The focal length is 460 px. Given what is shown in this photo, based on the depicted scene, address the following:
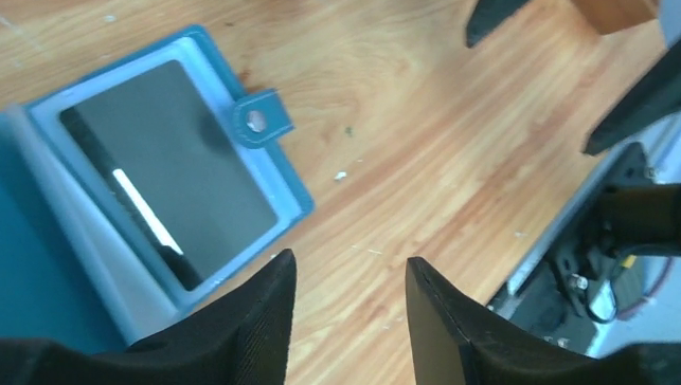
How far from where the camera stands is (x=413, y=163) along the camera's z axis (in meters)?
0.29

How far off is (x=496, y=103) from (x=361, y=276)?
0.17m

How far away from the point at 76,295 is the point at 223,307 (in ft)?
0.34

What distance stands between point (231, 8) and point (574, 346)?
35.8 centimetres

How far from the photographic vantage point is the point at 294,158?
0.783 feet

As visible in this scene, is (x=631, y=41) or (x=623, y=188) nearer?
(x=623, y=188)

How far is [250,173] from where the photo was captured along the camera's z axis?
8.36 inches

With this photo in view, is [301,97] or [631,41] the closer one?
[301,97]

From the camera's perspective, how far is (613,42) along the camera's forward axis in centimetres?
45.0

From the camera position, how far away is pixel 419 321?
107 millimetres

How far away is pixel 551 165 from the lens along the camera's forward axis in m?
0.37

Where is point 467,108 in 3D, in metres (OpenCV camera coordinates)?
(0.089, -0.059, 0.318)

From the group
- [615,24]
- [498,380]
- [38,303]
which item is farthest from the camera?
[615,24]

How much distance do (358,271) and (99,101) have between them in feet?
0.50

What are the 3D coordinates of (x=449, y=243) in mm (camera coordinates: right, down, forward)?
(72, 34, 300)

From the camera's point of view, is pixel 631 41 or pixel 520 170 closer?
pixel 520 170

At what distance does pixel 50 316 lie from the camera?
0.546ft

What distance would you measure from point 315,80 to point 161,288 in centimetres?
13.1

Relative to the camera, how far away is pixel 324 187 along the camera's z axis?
0.813 ft

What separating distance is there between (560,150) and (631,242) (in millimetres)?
98

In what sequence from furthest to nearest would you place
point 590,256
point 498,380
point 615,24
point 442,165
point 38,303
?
point 615,24 → point 590,256 → point 442,165 → point 38,303 → point 498,380

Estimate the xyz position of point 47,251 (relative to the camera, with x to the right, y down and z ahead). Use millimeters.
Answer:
(-107, 21, 168)

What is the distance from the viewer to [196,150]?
7.83 inches
